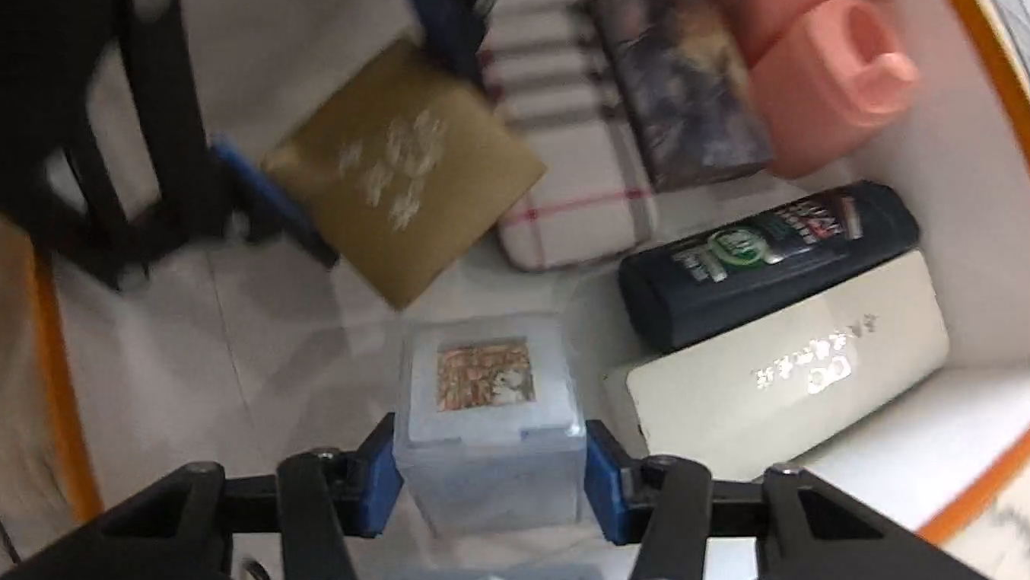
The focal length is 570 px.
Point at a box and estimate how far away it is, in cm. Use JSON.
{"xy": [490, 428], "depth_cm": 12.1}
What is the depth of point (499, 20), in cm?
20.7
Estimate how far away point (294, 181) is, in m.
0.152
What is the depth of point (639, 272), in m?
0.192
